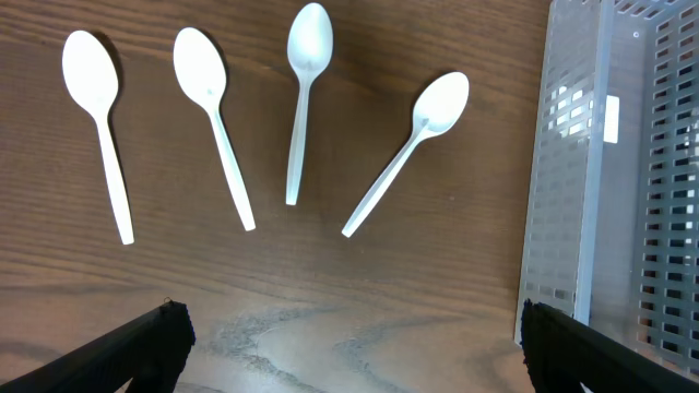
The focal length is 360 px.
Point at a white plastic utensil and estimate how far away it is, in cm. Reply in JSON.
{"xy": [91, 78], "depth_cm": 27.8}
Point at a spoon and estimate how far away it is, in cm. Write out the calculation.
Pixel: (440, 104)
Edges: (343, 234), (463, 74)
Size in the image = √((463 - 343)² + (234 - 74)²) = 200 px
Actual size ≈ 17.1 cm
Depth = focal length · actual size / size in the image = 360 · 17.1 / 200 = 30.8 cm
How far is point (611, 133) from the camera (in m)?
0.324
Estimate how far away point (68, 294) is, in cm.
26.7
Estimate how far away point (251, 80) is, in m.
0.299
